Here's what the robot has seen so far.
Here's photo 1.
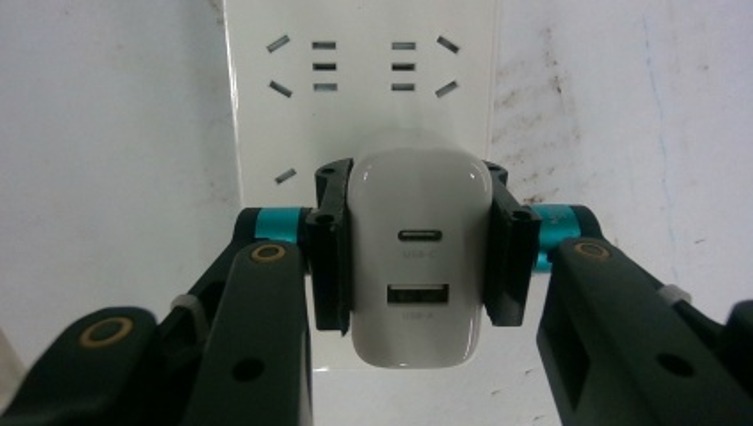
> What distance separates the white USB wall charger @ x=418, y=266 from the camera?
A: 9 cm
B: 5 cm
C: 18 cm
A: 9 cm
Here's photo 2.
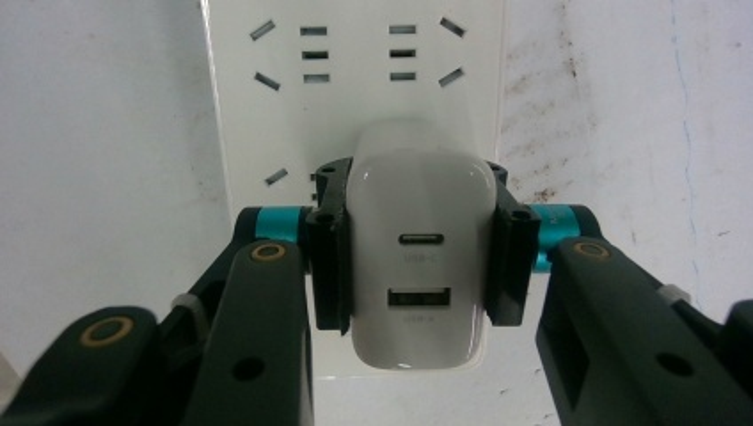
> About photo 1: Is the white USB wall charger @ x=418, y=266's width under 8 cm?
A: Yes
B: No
A: Yes
